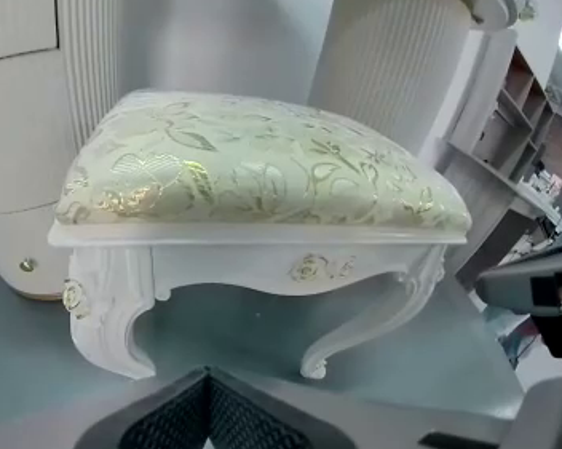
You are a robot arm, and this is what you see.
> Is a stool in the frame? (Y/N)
Y
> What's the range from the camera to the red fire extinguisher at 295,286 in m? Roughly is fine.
Not visible
